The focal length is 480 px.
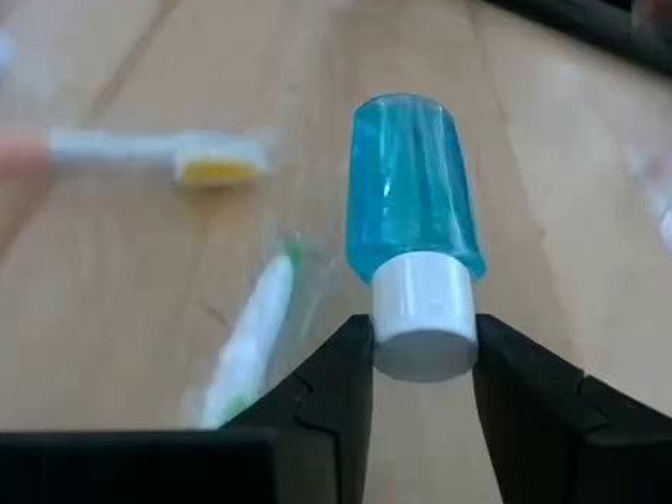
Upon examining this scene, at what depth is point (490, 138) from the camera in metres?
0.275

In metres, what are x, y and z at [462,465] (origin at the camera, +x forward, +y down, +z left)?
(0.137, 0.063, -0.037)

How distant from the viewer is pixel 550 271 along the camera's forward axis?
213 millimetres

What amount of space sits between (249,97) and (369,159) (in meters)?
0.102

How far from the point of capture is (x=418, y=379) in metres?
0.101

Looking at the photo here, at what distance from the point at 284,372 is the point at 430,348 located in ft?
0.181

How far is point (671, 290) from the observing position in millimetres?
242

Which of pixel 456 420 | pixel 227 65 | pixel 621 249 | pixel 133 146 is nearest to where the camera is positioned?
pixel 456 420

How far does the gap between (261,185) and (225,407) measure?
0.087 m

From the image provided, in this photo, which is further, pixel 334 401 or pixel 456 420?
pixel 456 420

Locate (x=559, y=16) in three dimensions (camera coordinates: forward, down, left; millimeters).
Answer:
(446, -231, -219)

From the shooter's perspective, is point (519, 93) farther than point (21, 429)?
Yes

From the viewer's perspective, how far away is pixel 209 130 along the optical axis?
19.0 centimetres

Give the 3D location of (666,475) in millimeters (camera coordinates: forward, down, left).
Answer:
(41, 21, -31)

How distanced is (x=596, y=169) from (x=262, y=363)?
273 mm

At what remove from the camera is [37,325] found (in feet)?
0.400

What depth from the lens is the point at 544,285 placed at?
0.672ft

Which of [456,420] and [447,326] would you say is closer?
[447,326]

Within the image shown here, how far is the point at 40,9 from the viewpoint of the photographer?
0.654ft

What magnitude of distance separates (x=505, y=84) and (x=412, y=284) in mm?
292

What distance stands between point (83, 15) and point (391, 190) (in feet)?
0.558

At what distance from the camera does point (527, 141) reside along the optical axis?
29.1cm

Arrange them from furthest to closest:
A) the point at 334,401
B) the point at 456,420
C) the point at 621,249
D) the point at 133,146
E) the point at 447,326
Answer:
1. the point at 621,249
2. the point at 133,146
3. the point at 456,420
4. the point at 447,326
5. the point at 334,401
